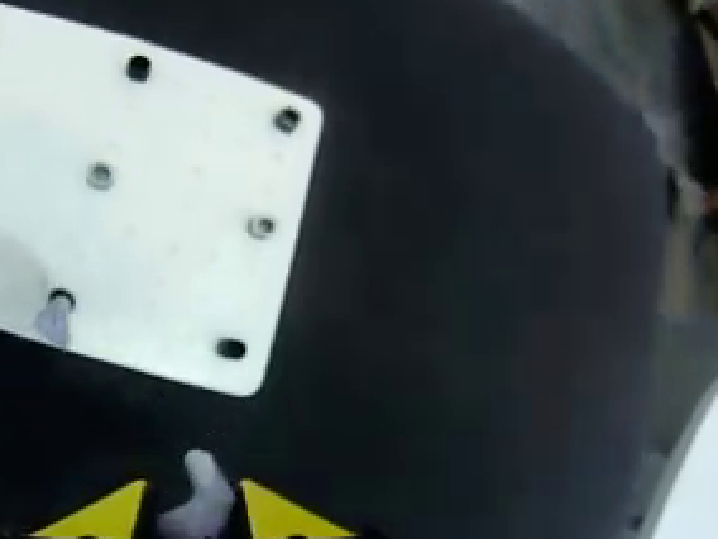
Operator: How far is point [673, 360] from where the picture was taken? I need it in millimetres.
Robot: ~426 millimeters.
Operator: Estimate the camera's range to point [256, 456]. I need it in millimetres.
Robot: ~246 millimeters.
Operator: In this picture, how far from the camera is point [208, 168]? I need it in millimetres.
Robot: ~247 millimeters.
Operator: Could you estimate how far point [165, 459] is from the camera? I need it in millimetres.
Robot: ~225 millimeters.
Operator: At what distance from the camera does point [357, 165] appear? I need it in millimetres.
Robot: ~294 millimeters.
